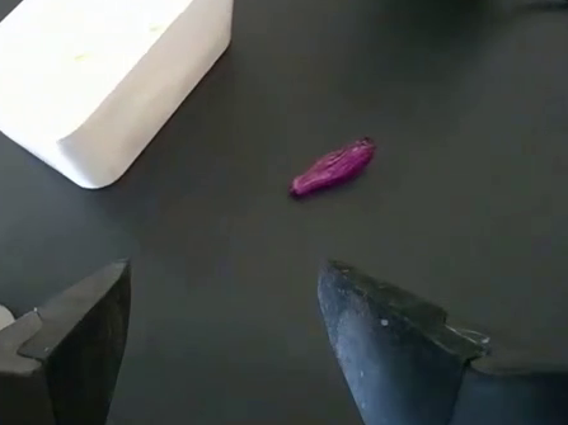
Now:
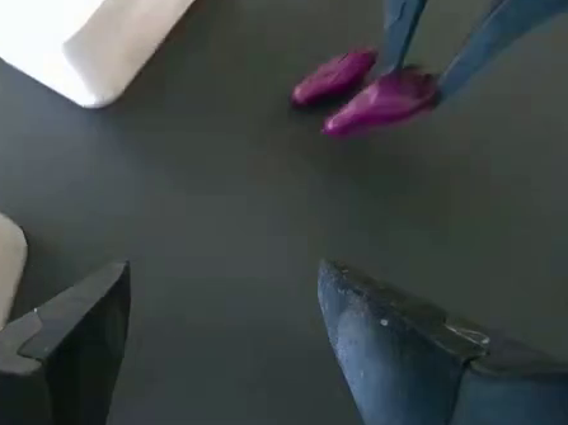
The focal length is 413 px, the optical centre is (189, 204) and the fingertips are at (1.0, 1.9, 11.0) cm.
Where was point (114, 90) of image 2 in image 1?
[114, 175]
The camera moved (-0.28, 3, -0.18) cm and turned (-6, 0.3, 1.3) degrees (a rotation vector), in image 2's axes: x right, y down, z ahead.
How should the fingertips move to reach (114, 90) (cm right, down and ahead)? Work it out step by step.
Match in image 1: (114, 175)
Lens distortion: small
Corrected for the turn = (114, 175) rotated by (6, -0.3, -1.3) degrees = (110, 133)
Parallax in y = 133 - 90 = 43 px
Pixels from centre = 133 - 204 = -71 px
Depth = (focal length * move down - pixels from centre * move ahead) / parallax = (413 * 3 - (-71) * (-0.18)) / 43 = (1239 - 12.78) / 43 = 1226.22 / 43 = 28.5 cm
Right of the camera = (x - centre x) * depth / focal length = (114 - 189) * 28.5 / 413 = -5.2 cm
Down from the camera = (y - centre y) * depth / focal length = (90 - 204) * 28.5 / 413 = -7.9 cm
From the fingertips = (right, down, depth) - fingertips = (-5.2, -7.9, 28.5) - (1.0, 1.9, 11.0) = (-6.2, -9.8, 17.5) cm
Between the fingers? no
